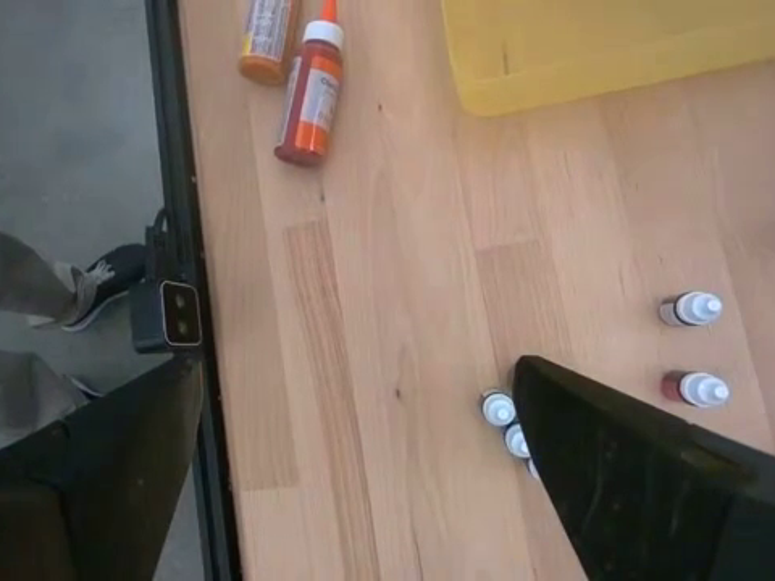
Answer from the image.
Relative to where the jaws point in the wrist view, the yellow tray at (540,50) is 3.2 inches up.
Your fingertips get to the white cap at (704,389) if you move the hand 7.5 inches to the right, 3.5 inches down and 5.5 inches forward.
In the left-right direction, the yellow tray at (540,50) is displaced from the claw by 5.4 inches to the right.
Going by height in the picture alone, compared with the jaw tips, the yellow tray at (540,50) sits higher.
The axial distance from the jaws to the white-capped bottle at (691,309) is 6.4 inches.
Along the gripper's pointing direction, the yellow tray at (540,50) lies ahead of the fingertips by 11.1 inches.
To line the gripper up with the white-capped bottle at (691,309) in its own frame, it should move 7.5 inches to the right and 2.1 inches down.
